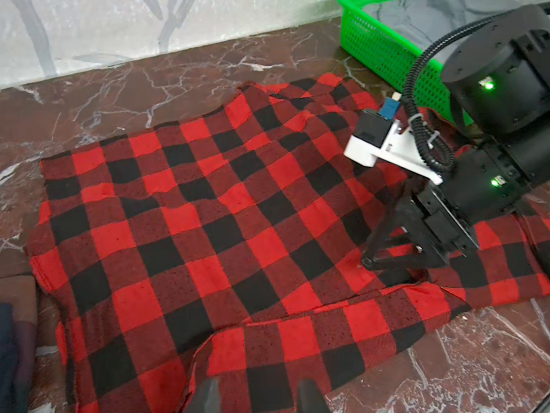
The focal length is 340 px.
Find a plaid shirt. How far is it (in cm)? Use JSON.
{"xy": [208, 220], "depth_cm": 42.6}
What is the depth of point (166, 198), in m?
0.440
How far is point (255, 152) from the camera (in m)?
0.502
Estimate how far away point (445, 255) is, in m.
0.312
